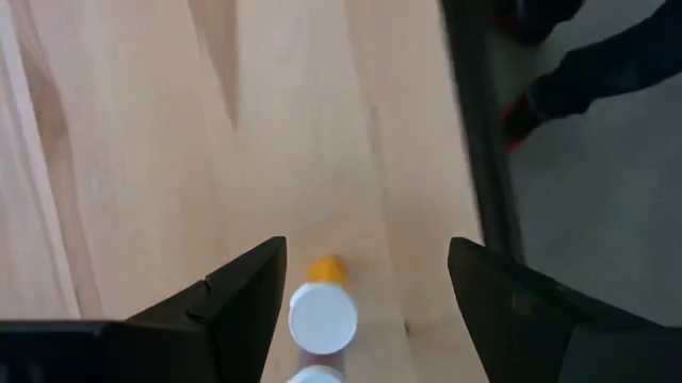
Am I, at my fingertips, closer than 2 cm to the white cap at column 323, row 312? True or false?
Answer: False
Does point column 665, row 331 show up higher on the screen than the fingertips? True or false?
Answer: False
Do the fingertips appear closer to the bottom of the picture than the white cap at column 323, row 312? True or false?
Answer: False
